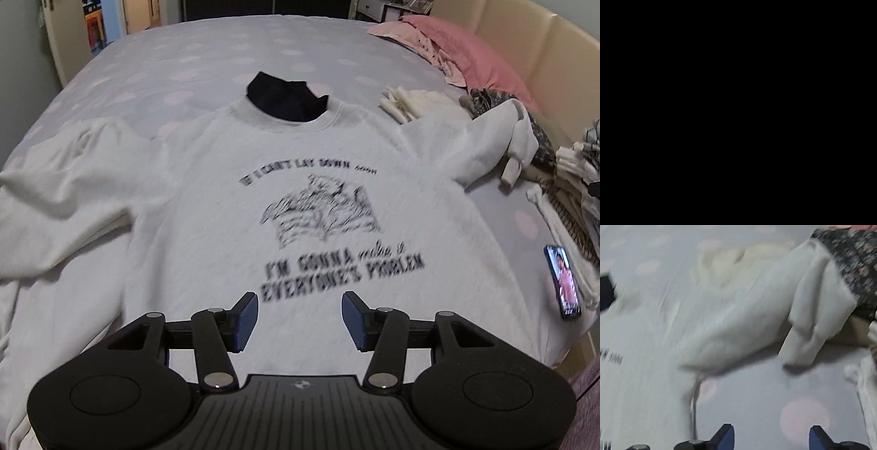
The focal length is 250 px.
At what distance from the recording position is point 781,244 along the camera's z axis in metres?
0.604

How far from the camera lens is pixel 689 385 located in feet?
1.327

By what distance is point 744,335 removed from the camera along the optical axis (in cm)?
41.0

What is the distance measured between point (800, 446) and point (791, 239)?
552mm

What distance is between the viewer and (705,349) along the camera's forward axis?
0.420 metres

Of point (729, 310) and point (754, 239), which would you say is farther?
point (754, 239)

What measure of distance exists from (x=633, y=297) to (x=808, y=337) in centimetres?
38.7

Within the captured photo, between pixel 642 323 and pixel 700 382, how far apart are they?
0.640 feet

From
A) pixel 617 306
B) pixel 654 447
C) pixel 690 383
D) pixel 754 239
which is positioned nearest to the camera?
pixel 654 447

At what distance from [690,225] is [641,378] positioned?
0.564 meters

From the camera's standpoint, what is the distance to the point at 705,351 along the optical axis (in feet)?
1.377

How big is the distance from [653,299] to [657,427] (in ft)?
0.981

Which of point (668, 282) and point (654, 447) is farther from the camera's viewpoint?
point (668, 282)

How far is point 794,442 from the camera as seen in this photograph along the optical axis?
33.1cm

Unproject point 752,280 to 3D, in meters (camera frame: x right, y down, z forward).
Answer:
(0.025, -0.113, 0.497)

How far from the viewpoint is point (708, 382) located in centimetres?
40.8

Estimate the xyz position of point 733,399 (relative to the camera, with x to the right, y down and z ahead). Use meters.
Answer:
(-0.008, 0.094, 0.385)

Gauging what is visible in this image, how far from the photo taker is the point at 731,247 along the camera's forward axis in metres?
0.659

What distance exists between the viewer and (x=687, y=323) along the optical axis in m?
0.472

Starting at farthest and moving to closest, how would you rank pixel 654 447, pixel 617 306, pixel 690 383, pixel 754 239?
pixel 754 239 > pixel 617 306 > pixel 690 383 > pixel 654 447

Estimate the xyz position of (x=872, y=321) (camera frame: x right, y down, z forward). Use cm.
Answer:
(23.2, -3.4, 40.7)

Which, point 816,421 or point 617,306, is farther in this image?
point 617,306

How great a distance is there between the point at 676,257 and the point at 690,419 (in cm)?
45.5
